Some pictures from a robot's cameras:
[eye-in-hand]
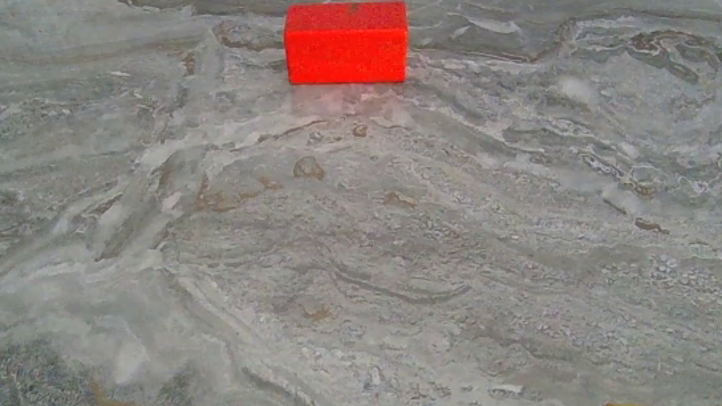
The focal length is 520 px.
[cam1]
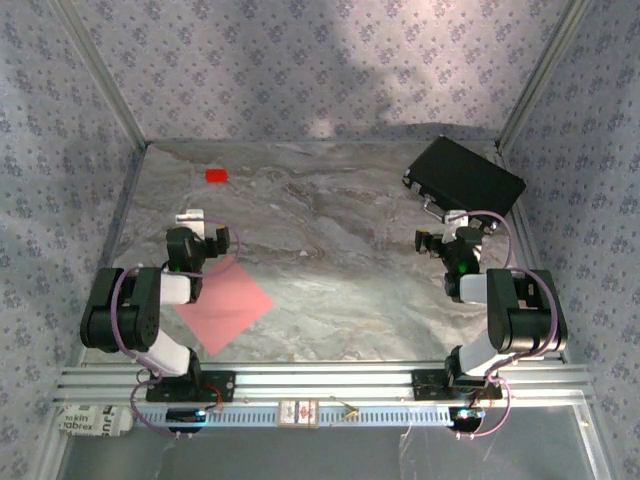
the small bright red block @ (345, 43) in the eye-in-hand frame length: 0.061 metres
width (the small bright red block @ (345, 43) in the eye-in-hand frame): 0.040 metres
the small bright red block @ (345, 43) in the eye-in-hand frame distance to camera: 0.254 metres
